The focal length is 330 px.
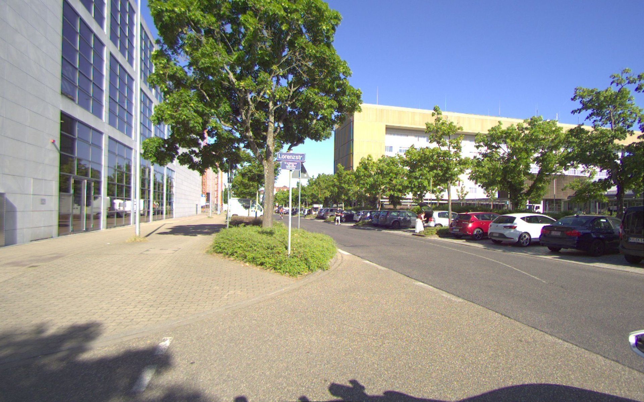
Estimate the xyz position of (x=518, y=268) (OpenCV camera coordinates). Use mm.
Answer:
(5188, 1673, 8829)

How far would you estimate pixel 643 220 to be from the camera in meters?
9.70

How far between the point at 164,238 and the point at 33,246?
392 centimetres

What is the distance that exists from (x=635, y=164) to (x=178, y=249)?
23.4 m

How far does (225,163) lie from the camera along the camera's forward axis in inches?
528

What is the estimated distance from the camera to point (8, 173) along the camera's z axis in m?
11.1

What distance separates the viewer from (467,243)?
15232mm

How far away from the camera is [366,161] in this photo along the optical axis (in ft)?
106

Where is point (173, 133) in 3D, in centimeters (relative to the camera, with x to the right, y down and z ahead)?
(-494, -222, 1082)

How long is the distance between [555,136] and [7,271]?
26.5 metres

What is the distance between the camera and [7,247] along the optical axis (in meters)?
10.1

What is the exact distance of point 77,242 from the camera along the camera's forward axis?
437 inches

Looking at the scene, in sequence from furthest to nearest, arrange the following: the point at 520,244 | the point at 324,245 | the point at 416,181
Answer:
the point at 416,181 > the point at 520,244 > the point at 324,245

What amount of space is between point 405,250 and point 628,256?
692cm

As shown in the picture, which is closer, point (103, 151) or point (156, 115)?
point (156, 115)

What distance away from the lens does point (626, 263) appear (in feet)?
32.7

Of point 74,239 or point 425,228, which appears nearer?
point 74,239

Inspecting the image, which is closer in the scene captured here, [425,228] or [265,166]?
[265,166]

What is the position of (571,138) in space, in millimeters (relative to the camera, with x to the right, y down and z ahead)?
(16008, -4073, 21392)

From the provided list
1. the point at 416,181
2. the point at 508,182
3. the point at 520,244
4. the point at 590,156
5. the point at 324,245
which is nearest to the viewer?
the point at 324,245

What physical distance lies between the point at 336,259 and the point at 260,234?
7.65 feet

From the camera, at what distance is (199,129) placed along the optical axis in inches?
479

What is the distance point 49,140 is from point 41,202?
2482 mm
